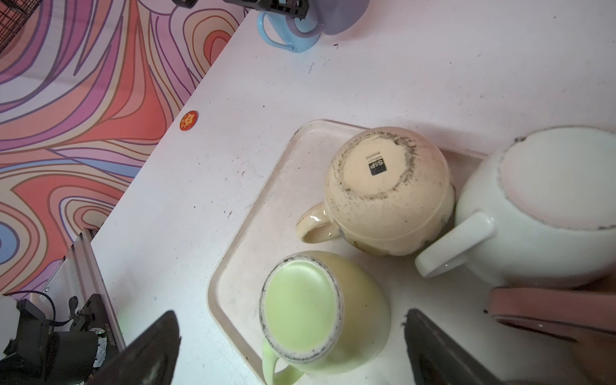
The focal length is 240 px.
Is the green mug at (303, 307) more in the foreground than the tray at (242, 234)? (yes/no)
Yes

